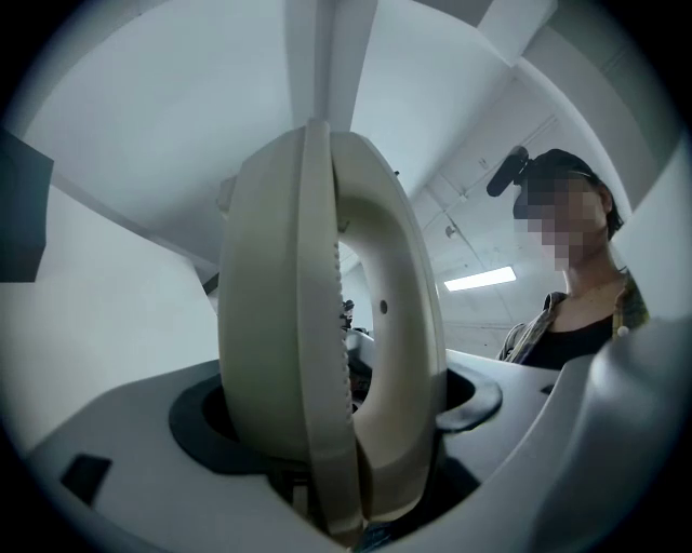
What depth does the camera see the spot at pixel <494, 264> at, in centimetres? 174.9 cm
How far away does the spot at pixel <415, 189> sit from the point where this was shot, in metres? 1.782 m
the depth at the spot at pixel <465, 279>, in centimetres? 230.8 cm
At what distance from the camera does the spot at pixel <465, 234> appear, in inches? 75.2 in
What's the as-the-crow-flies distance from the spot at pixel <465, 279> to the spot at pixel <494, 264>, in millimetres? 604 mm
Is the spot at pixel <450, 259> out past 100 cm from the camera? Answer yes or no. yes
